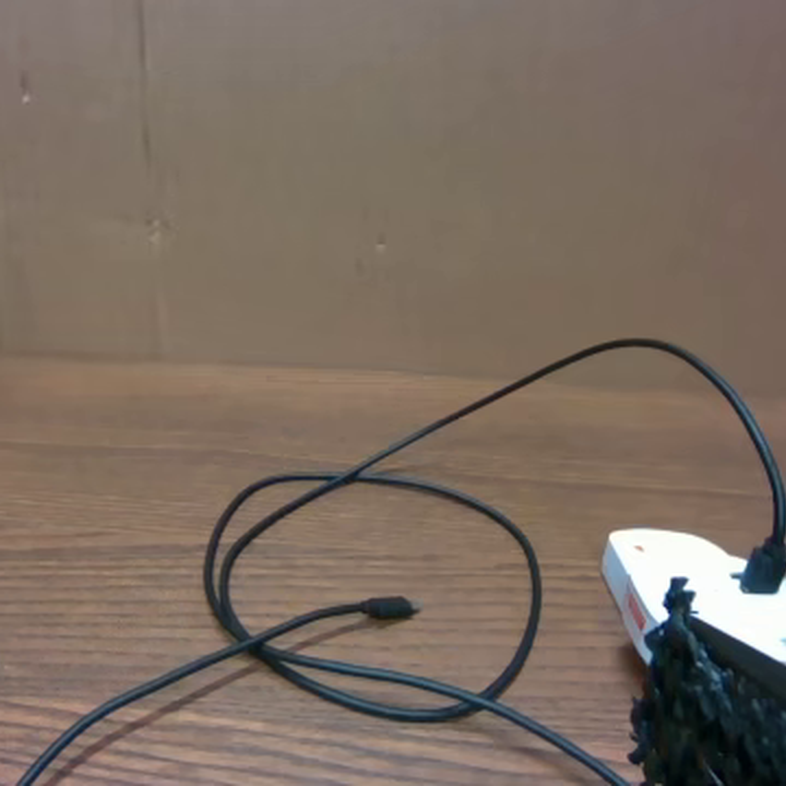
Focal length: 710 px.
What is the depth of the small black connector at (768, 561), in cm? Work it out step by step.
True size ≈ 2.3 cm
Opposite edges: (755, 593), (776, 543)
Size in the image = √((776 - 755)² + (593 - 543)²) = 54 px
Depth = focal length · true size / size in the image = 710 · 2.3 / 54 = 30.2 cm
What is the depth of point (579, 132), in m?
0.548
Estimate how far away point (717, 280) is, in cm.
58.5
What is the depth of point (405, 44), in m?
0.534
